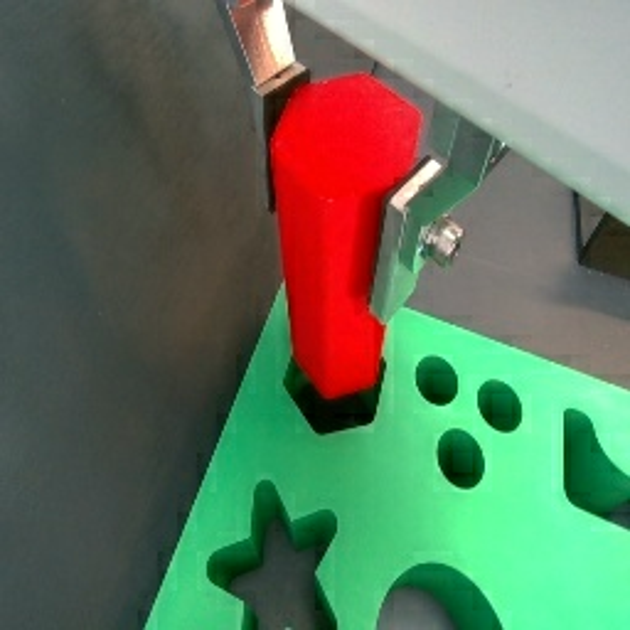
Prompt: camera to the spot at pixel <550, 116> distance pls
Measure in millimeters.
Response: 63 mm

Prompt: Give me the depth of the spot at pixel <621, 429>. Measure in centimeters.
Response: 18.6 cm

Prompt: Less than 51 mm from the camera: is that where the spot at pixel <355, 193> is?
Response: No

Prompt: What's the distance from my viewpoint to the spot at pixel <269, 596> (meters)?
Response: 0.199 m

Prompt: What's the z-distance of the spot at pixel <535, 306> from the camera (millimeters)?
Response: 281 mm

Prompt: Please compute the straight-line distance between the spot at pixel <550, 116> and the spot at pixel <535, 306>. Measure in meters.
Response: 0.254 m

